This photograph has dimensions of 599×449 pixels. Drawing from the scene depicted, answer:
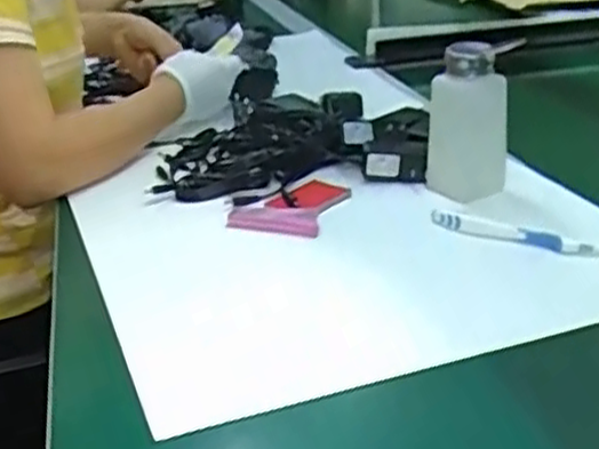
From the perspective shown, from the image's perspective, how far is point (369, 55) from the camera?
48.99 inches

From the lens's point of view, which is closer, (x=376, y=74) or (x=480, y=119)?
(x=480, y=119)

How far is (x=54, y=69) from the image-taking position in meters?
0.869

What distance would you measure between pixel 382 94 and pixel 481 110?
1.804 ft

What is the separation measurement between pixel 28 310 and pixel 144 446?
1.507 ft

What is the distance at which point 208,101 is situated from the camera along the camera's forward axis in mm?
949

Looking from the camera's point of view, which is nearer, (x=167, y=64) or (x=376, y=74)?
(x=167, y=64)

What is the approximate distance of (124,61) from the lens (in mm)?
1173

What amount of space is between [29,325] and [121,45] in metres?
0.422

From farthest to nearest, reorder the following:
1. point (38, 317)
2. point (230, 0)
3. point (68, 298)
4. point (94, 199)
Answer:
1. point (230, 0)
2. point (38, 317)
3. point (94, 199)
4. point (68, 298)

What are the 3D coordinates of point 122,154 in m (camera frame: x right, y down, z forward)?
(-0.189, -0.075, 0.886)

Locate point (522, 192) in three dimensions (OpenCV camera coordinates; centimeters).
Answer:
(21.0, -3.0, 78.9)

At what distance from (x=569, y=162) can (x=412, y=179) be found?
1.101 metres

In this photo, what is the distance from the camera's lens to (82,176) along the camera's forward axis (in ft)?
2.952

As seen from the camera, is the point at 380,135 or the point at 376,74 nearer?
the point at 380,135

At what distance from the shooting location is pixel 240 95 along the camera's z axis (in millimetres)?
984

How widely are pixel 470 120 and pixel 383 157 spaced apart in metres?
0.088

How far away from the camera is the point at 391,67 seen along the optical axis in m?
1.273

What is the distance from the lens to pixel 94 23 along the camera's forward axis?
3.618 ft

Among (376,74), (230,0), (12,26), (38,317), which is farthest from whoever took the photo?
(230,0)

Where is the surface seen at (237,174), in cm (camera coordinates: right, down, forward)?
(-6.0, -4.8, 79.6)

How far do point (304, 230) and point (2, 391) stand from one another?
28.8cm

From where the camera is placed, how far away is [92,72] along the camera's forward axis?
117.0cm
